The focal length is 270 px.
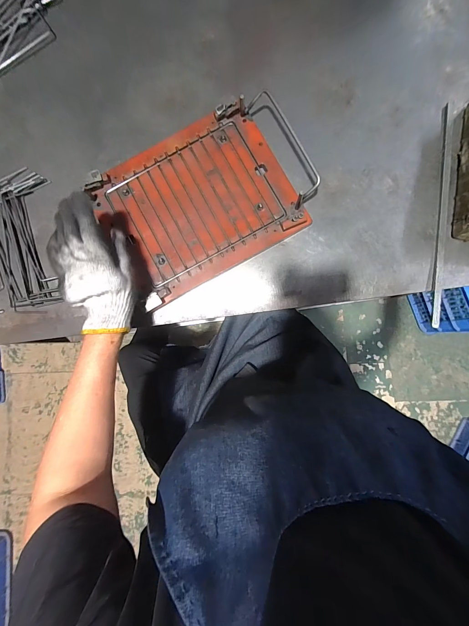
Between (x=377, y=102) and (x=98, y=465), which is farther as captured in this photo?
(x=377, y=102)

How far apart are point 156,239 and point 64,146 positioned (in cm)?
24.7

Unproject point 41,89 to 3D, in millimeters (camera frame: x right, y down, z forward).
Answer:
(-350, -406, 492)

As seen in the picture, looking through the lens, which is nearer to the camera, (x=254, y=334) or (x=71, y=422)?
(x=71, y=422)

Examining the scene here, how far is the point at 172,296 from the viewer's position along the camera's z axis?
43.7 centimetres

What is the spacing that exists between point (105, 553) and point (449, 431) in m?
1.262

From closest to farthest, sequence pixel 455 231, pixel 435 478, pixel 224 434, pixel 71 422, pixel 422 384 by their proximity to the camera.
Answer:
pixel 435 478 < pixel 224 434 < pixel 71 422 < pixel 455 231 < pixel 422 384

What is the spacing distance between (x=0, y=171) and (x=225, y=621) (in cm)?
66.6

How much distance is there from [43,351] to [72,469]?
1116mm

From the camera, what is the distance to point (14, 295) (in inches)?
18.10

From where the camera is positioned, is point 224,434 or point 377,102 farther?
point 377,102

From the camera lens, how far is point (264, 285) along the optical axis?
44.4cm

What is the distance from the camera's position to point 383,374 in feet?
3.531

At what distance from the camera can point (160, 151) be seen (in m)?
0.450

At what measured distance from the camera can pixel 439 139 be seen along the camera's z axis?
435 millimetres

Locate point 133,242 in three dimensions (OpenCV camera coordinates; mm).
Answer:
(-166, -116, 445)

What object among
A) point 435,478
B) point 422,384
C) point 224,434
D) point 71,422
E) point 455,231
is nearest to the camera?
point 435,478

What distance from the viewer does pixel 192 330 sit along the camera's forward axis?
3.763 feet

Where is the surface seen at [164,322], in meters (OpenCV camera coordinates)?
(-0.117, 0.016, 0.453)

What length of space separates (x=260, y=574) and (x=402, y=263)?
1.426 ft

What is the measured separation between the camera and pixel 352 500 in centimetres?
18.9

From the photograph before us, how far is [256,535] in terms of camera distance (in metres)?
0.181

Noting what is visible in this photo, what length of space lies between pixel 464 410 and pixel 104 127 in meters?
1.429
